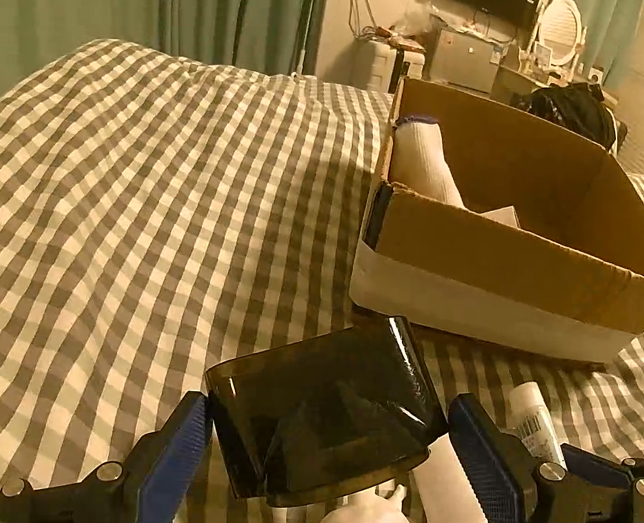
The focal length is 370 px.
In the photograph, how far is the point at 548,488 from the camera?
59 mm

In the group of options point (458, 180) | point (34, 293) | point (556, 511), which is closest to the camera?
point (556, 511)

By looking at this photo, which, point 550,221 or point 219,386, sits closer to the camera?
point 219,386

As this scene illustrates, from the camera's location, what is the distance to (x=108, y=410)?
0.121 metres

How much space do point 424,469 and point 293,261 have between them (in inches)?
6.23

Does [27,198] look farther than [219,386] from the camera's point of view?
Yes

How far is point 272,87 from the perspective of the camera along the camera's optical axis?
1.413 feet

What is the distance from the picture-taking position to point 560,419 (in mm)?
191

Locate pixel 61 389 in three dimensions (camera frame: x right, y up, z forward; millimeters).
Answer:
(-99, -45, 106)

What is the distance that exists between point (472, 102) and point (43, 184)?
0.328m

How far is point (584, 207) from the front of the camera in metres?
0.300

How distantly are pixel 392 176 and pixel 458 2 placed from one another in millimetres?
2258

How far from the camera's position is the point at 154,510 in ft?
0.202

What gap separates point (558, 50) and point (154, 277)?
2.756 metres

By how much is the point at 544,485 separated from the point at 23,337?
7.50 inches

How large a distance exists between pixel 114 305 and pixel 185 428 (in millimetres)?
112

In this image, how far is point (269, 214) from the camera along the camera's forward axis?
0.910 ft

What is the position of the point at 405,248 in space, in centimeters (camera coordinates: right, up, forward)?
(4.2, 0.7, 18.3)

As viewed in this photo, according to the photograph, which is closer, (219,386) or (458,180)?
(219,386)

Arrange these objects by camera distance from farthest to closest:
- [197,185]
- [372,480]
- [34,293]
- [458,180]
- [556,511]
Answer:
[458,180] → [197,185] → [34,293] → [372,480] → [556,511]

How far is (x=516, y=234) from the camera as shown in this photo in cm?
15.8

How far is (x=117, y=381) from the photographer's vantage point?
0.458 ft

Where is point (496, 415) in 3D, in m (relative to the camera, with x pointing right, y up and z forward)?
(0.111, -0.095, 0.198)
